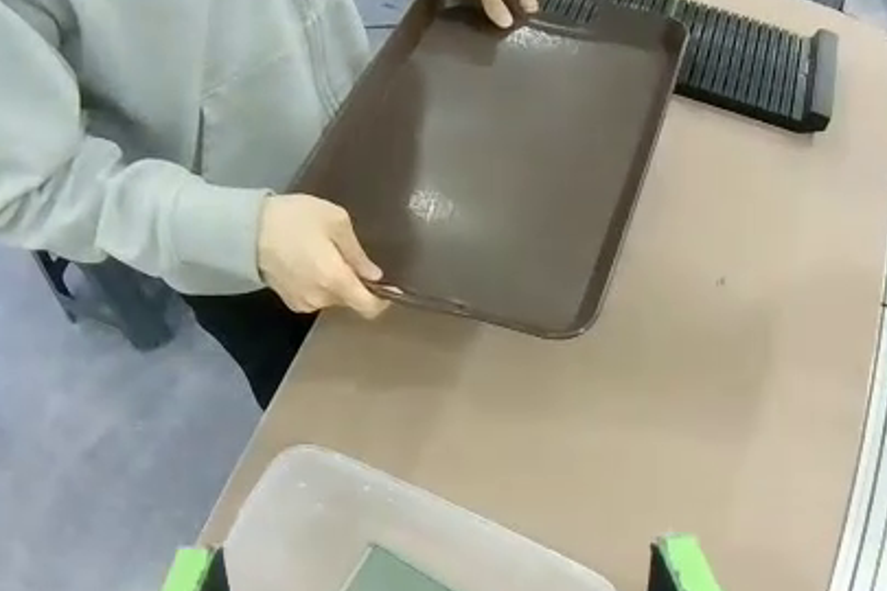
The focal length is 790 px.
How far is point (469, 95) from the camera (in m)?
0.74
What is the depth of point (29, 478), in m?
1.66
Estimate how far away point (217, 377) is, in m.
1.77
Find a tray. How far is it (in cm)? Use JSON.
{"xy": [485, 156], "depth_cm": 70.5}
